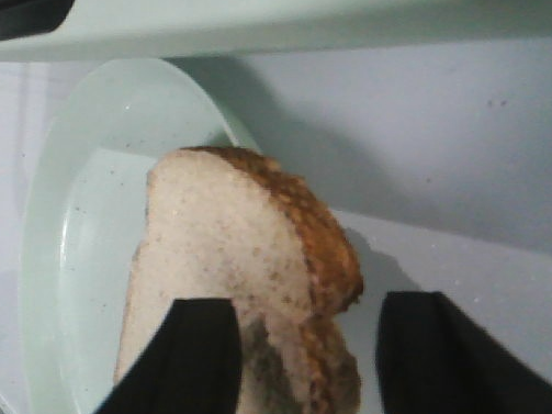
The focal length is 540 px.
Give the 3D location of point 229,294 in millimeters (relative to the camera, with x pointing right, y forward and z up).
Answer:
(-11, 136, -22)

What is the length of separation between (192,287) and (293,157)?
4.9cm

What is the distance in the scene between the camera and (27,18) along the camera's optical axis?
18.0cm

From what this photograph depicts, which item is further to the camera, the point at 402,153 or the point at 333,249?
the point at 402,153

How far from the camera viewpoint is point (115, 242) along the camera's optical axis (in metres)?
0.25

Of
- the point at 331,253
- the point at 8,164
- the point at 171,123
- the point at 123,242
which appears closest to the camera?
the point at 331,253

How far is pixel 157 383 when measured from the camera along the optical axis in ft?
0.31

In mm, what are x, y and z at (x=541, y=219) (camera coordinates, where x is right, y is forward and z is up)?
(58, 118, -3)

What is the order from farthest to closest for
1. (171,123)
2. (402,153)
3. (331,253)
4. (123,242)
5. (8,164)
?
1. (8,164)
2. (123,242)
3. (171,123)
4. (402,153)
5. (331,253)

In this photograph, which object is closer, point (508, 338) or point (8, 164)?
point (508, 338)

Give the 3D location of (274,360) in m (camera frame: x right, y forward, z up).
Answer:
(0.000, 0.120, -0.034)

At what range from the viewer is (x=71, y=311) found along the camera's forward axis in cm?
27.8

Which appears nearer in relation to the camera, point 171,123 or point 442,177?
point 442,177

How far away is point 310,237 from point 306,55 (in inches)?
2.75

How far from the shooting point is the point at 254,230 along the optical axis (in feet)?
0.42

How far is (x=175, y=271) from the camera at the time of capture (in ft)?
0.53

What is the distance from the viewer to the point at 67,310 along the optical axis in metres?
0.28

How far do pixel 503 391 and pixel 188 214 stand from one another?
3.93 inches

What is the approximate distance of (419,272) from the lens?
13.8 cm

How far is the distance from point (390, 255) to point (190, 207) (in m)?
0.06

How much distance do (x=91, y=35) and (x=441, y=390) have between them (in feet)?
0.41

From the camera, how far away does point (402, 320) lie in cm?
9.6
